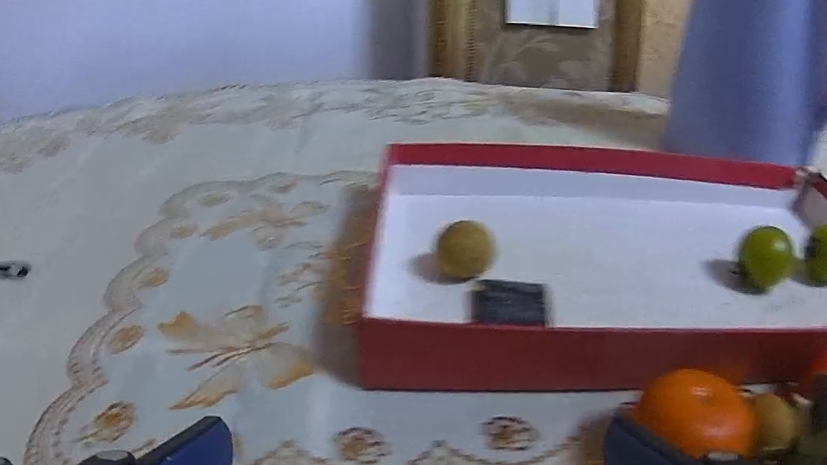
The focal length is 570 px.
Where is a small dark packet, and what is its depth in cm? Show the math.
Position in the image: (509, 303)
Opposite edges: (471, 300), (547, 305)
Span in the image = √((547 − 471)² + (305 − 300)²) = 76 px
Actual span ≈ 2.8 cm
Distance = focal length × actual span / span in the image = 570 × 2.8 / 76 = 21.0 cm
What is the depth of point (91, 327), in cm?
23.5
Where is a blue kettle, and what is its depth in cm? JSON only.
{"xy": [762, 48], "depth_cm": 36.3}
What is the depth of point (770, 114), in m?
0.383
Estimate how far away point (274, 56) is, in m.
0.864
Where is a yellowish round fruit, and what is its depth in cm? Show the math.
Position in the image: (466, 251)
Opposite edges: (432, 251), (496, 251)
Span in the image = 496 − 432 = 64 px
Actual span ≈ 3.0 cm
Distance = focal length × actual span / span in the image = 570 × 3.0 / 64 = 26.7 cm
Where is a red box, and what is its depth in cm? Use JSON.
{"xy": [648, 353], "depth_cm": 19.4}
